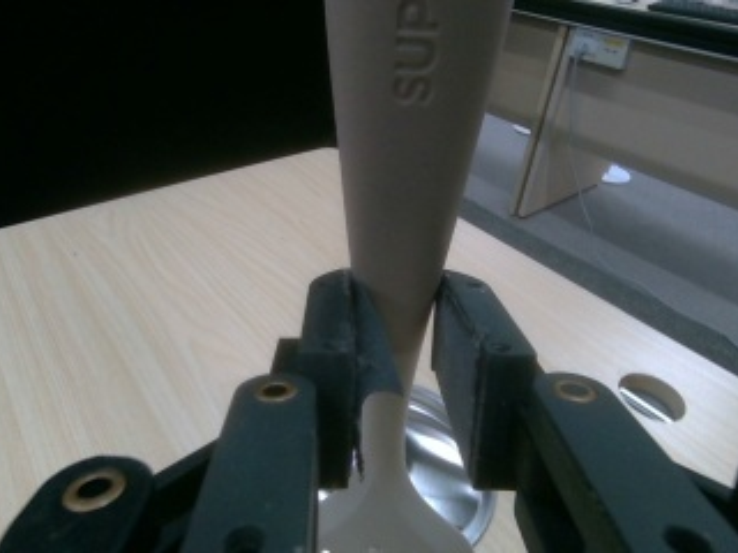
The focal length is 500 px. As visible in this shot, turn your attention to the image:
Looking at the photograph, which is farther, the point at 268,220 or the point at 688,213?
the point at 688,213

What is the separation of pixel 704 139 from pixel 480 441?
6.035 ft

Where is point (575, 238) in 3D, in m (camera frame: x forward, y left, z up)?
(2.082, -0.840, 0.155)

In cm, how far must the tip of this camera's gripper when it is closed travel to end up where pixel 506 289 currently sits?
42.9

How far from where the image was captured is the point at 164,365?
39.6 cm

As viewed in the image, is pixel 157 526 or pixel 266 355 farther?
pixel 266 355

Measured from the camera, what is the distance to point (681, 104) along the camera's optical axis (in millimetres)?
1573

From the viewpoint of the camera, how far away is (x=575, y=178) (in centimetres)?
228.5

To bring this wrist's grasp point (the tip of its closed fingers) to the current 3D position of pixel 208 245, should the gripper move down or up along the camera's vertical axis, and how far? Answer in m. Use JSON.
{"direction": "up", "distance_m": 0.040}

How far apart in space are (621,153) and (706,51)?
78.2 cm

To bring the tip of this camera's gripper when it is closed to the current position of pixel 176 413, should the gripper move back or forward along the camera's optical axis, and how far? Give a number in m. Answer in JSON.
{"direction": "forward", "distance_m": 0.249}

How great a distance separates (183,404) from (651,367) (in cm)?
39.3

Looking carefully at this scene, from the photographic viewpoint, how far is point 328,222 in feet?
1.951

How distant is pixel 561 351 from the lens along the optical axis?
0.451 metres

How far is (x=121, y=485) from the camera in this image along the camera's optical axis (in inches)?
2.23

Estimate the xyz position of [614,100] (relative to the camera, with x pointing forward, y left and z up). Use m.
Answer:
(1.713, -0.823, 0.594)

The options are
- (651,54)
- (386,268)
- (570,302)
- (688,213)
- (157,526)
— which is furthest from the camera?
(688,213)

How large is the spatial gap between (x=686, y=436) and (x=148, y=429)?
1.307 feet

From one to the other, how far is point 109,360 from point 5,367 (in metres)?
0.078

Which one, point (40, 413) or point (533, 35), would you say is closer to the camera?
point (40, 413)

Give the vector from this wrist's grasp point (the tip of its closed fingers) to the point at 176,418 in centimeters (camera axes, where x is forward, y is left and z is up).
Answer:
(24.5, 14.4, -9.7)

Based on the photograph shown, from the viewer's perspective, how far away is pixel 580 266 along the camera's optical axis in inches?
75.71

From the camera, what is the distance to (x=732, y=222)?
2289 mm

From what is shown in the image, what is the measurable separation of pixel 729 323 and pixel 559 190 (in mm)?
838

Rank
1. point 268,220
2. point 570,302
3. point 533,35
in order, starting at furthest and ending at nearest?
point 533,35, point 268,220, point 570,302

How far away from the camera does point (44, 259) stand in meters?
0.493

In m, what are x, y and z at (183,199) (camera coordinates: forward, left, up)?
(0.608, 0.229, 0.095)
